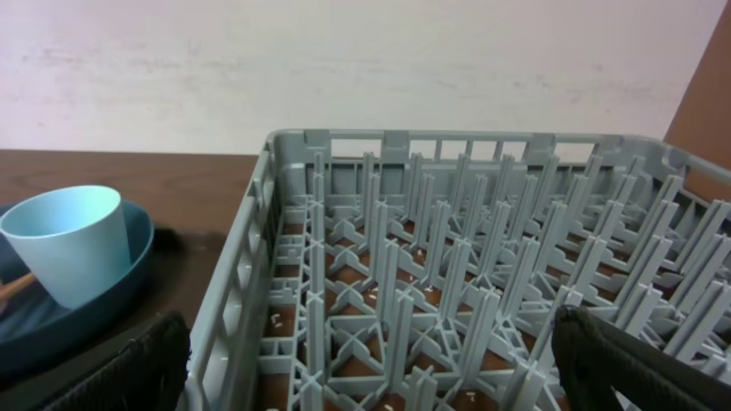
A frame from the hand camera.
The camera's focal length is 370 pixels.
In camera coordinates, the blue plate at (43, 327) has a depth of 23.6 cm.
Distance from the fingertips to the light blue cup at (59, 244): 27.1 cm.
The left/right gap between the gripper fingers and the blue plate at (43, 327) measures 20.5 cm to the left.
